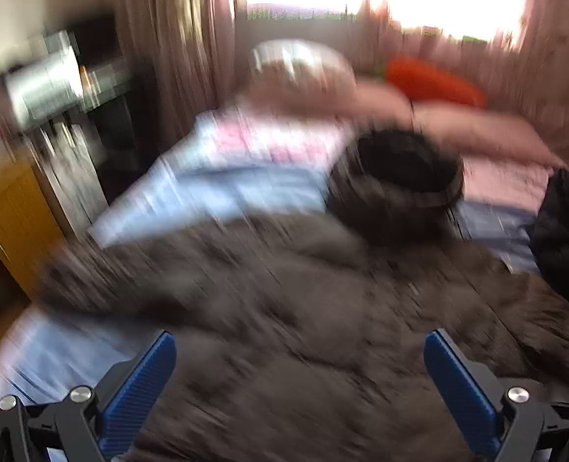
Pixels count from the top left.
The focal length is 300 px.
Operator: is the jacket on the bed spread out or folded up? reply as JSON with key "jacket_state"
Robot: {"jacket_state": "spread out"}
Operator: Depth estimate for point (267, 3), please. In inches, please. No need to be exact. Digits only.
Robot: 47
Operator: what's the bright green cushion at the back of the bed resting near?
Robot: The bright cushion at the back is orange-red, not green, and it's by the pink pillows.
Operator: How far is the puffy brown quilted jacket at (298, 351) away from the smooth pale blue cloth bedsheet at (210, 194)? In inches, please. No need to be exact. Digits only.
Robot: 18
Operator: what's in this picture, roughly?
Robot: A dark puffy jacket lies on a bed with pillows by a bright window, with the gripper's blue-padded fingers in the foreground.
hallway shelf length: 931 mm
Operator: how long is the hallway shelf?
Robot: The hallway shelf is 931 mm long.
